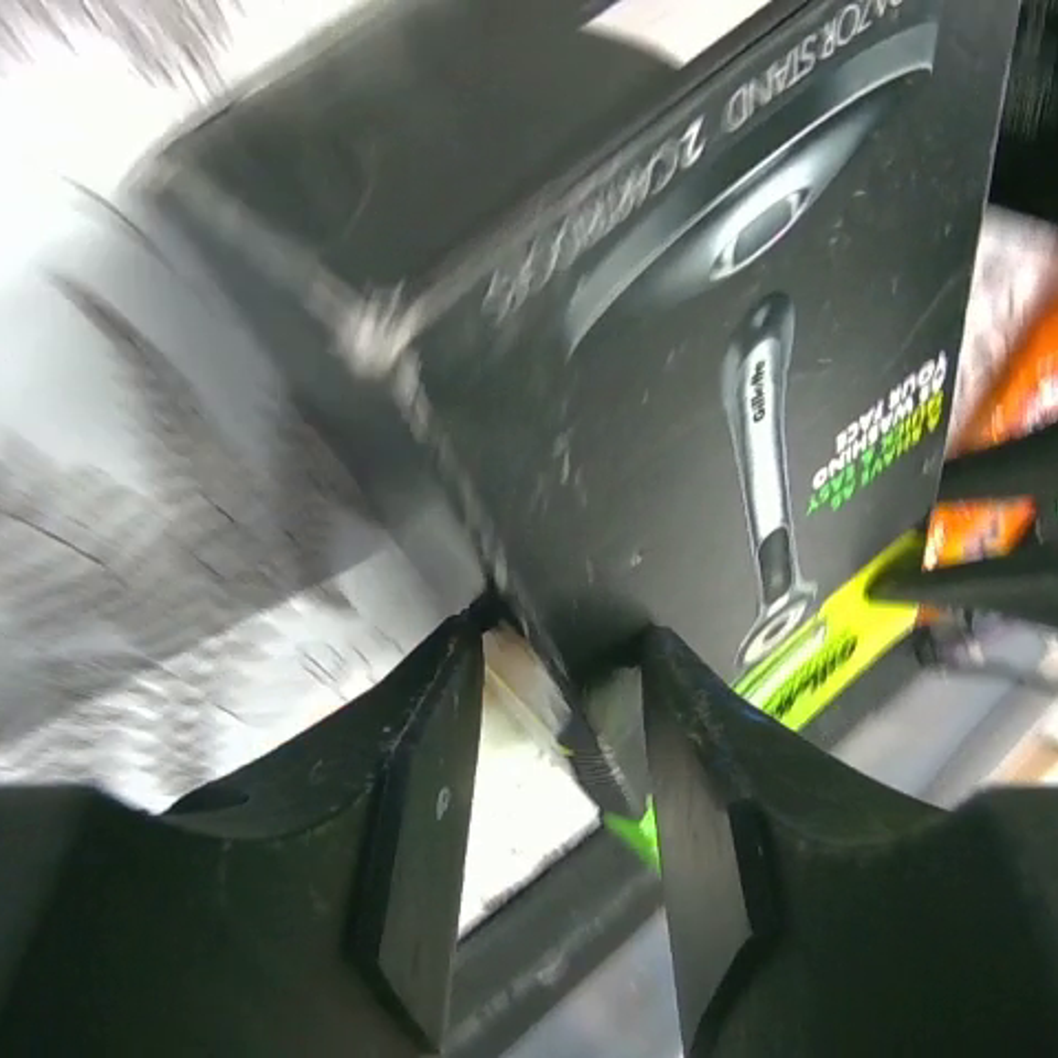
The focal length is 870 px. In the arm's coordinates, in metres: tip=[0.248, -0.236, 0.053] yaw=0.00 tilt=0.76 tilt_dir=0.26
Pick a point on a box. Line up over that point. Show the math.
Box: pixel (602, 276)
Spot straight below the gripper: (560, 641)
Offset right in the picture ≈ -0.005 m (measured parallel to the ground, though from here the point appears right of the landing spot)
Offset up in the picture ≈ 0.071 m
Picture right, in the arm's axes = (cos(yaw), sin(yaw)) = (cos(0.00), sin(0.00)) = (1.000, 0.000)
Picture up, in the arm's axes = (-sin(yaw), cos(yaw)) = (0.000, 1.000)
Move = offset right * picture right + offset up * picture up = -0.005 * (1.000, 0.000) + 0.071 * (0.000, 1.000) = (-0.005, 0.071) m
Goal = tip + move = (0.248, -0.236) + (-0.005, 0.071) = (0.243, -0.165) m
Distance to move = sqrt((-0.005)^2 + 0.071^2) = 0.071 m
Lined up before moving (within 0.02 m)? 0.071 >= 0.02, so no
